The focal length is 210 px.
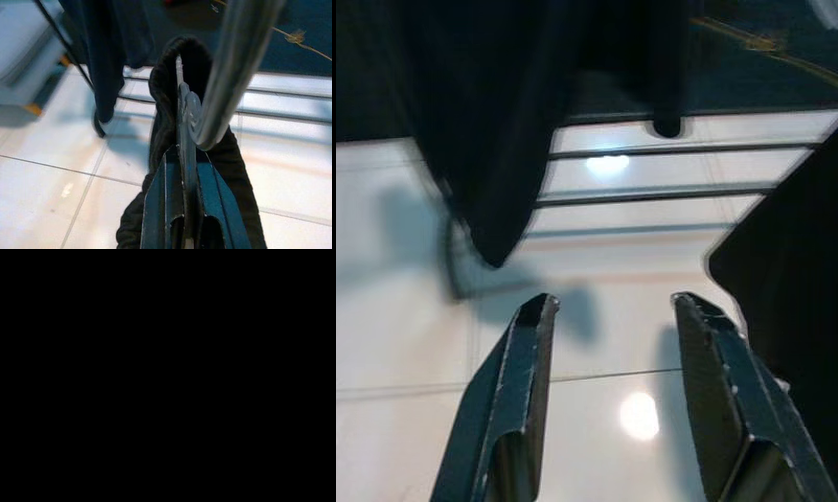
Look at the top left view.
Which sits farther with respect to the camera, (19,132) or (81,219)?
(19,132)

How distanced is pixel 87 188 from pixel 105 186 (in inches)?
2.92

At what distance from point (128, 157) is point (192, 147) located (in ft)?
2.715

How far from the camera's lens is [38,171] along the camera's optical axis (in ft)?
2.967

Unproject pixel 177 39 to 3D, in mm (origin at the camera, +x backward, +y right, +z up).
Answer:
(-137, 9, 54)

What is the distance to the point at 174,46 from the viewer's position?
0.445 ft

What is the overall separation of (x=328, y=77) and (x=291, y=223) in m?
0.635

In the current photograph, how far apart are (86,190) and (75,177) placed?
0.082 metres

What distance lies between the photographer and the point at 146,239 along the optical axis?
0.063 metres

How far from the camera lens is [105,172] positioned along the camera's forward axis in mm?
863

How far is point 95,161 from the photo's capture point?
0.895 metres

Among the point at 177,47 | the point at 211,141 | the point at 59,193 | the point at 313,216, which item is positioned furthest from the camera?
the point at 59,193

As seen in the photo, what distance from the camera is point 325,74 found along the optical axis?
0.901 metres

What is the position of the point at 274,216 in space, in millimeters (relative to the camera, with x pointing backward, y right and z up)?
(-658, 343, -297)

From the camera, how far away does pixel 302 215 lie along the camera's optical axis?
644 millimetres

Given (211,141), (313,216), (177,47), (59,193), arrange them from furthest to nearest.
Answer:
(59,193)
(313,216)
(177,47)
(211,141)

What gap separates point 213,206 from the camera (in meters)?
0.067

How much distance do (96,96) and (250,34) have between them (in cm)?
61.2

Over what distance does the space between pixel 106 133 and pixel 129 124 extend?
11.2 cm

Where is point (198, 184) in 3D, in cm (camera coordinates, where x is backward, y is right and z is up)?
(-7.4, 1.2, -2.2)

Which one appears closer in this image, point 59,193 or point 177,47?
point 177,47

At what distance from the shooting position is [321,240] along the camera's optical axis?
605 mm

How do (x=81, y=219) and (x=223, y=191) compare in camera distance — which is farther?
(x=81, y=219)
